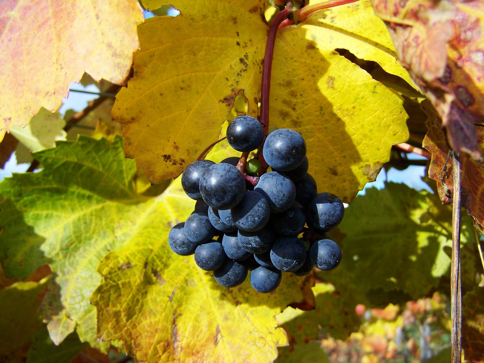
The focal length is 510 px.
the depth at the bunch of grapes (metres)? Format: JSON
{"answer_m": 0.15}
Of the single grape @ (222, 186) and the spot at pixel (304, 25), which has the smaller depth? Format: JSON
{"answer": "single grape @ (222, 186)"}
Determine the distance from the spot at pixel (434, 133) to the bunch of grapes @ (258, 213). Give it in metres. Format: JSON
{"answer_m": 0.07}
So how far away from us is the spot at pixel (352, 37) in this picture (metres)? Format: JSON
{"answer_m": 0.19}
Camera-to-spot at pixel (134, 150) range (metres)? Format: JSON
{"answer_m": 0.18}
depth from camera for the spot at pixel (434, 133)
Give it in metres. Format: JSON
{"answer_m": 0.18}
